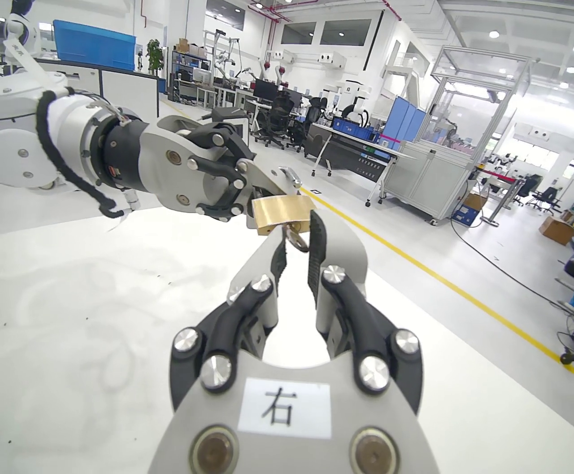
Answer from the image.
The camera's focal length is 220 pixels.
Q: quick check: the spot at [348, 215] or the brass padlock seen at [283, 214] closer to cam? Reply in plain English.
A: The brass padlock seen at [283, 214] is closest.
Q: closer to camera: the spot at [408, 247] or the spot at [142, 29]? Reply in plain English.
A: The spot at [408, 247] is closer to the camera.
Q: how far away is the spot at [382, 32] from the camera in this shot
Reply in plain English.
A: Estimated at 4.88 meters.
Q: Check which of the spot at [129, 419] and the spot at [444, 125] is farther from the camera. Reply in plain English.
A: The more distant is the spot at [444, 125].
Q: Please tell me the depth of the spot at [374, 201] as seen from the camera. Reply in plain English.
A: Maybe 2.99 meters.
